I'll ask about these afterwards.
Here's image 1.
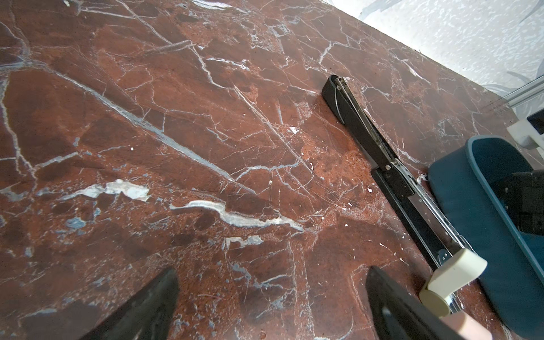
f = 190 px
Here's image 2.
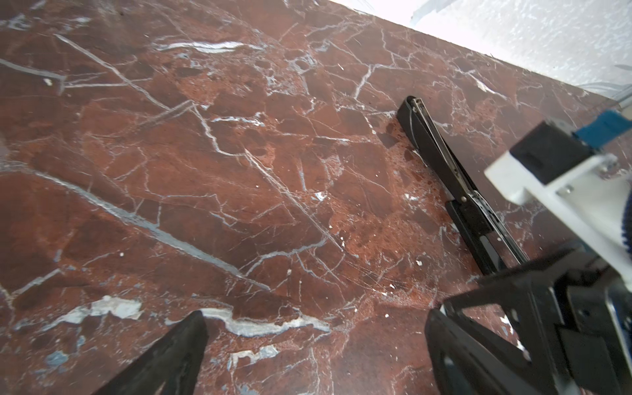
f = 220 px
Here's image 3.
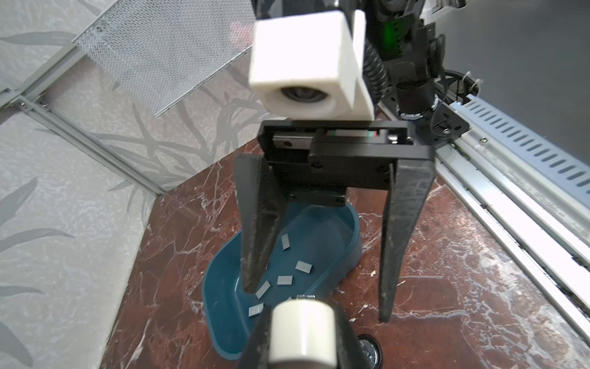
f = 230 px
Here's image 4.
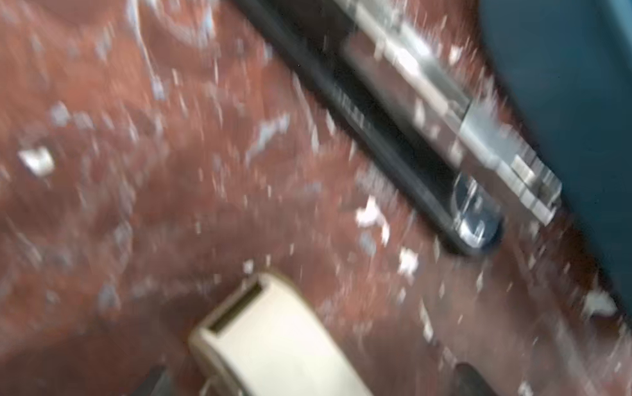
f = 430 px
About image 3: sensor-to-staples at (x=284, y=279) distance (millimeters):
362
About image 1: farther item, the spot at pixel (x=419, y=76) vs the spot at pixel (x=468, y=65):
spot at pixel (x=468, y=65)
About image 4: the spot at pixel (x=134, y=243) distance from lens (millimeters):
123
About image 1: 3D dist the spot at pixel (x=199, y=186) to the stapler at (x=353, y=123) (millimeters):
216
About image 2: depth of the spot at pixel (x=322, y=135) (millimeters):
270
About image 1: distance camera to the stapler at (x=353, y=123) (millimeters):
267
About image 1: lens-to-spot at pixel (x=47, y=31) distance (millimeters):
187
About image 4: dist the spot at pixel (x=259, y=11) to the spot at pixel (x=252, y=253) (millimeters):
75
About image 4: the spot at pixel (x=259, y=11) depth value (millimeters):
140
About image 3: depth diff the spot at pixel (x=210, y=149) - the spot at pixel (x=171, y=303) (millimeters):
312
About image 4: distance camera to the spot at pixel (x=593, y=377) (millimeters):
224
